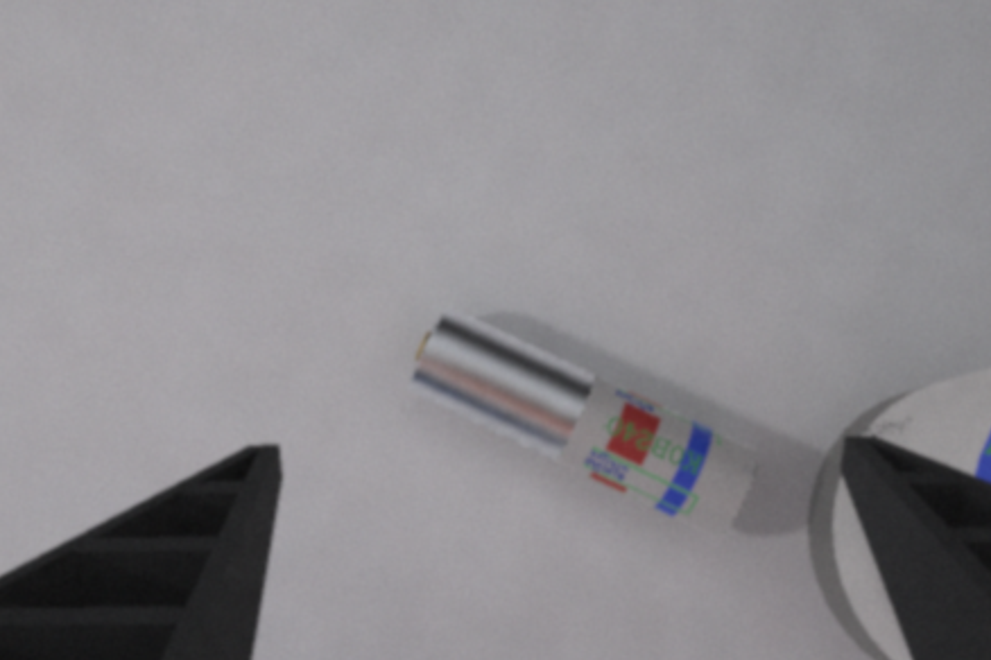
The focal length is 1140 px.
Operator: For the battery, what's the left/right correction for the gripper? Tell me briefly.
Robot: Close to 12 millimeters right.
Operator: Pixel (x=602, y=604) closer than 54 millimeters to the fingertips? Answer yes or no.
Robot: no
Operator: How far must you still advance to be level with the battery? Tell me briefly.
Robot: About 71 millimeters, forward only.
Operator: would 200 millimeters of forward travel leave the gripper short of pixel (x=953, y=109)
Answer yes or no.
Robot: no
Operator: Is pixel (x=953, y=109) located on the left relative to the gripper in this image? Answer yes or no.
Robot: no
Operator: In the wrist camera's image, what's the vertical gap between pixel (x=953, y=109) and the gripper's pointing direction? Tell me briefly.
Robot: Just 4 millimeters up.
